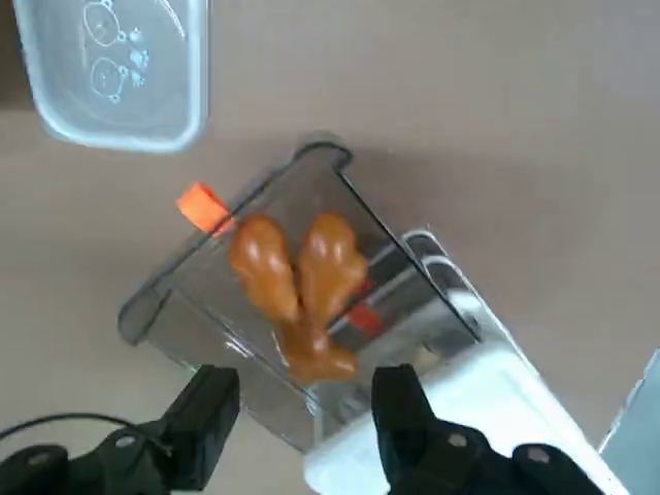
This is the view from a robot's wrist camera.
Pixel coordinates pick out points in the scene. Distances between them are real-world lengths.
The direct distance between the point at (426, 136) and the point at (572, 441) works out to 0.21 metres.
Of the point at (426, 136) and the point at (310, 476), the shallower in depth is the point at (310, 476).
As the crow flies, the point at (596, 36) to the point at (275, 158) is 0.24 metres.
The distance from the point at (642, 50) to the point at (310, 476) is 0.35 metres.
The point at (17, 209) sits 0.30 metres from the camera.
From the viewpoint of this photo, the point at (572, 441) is 0.22 metres away.
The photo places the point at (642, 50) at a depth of 0.27 metres.
